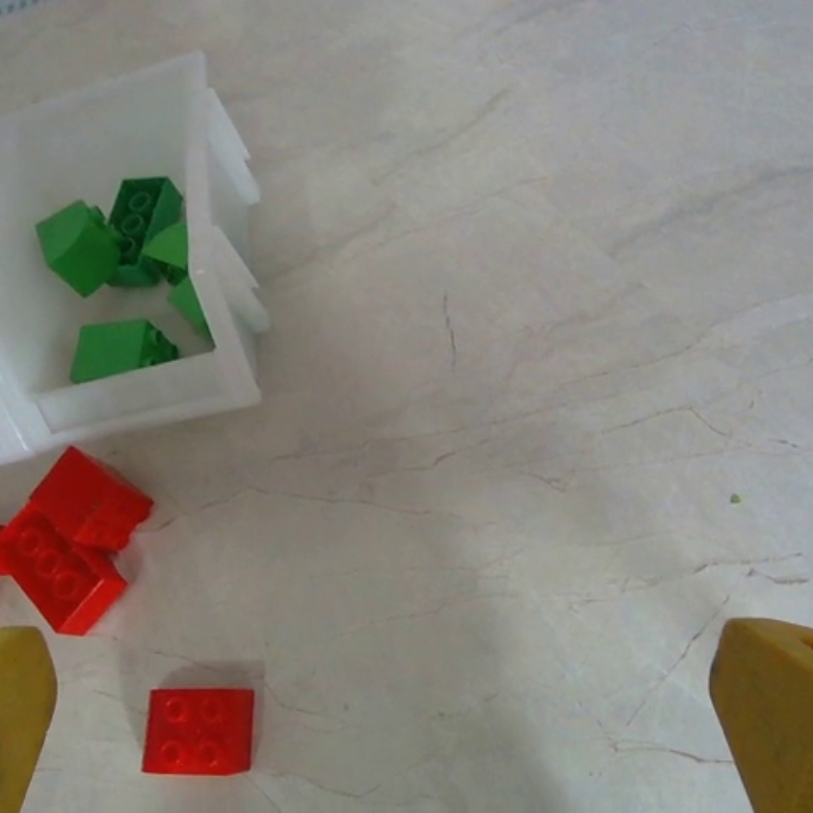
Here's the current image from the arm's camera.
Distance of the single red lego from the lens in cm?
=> The range from the camera to the single red lego is 26.3 cm.
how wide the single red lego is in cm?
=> A grasp on the single red lego requires a jaw opening of about 4.3 cm.
